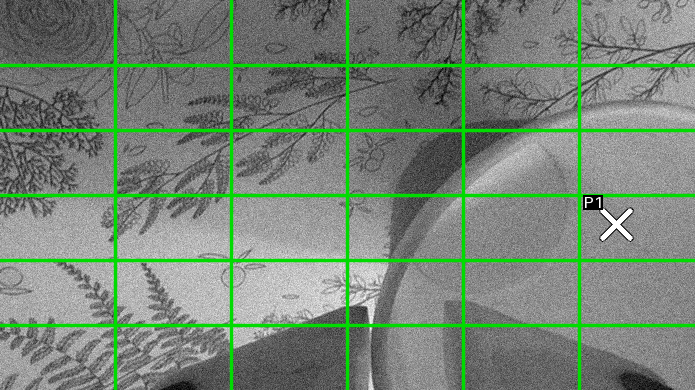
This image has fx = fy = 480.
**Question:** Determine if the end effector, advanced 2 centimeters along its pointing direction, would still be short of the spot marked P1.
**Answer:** yes

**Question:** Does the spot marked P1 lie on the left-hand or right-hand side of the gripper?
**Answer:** My answer: right.

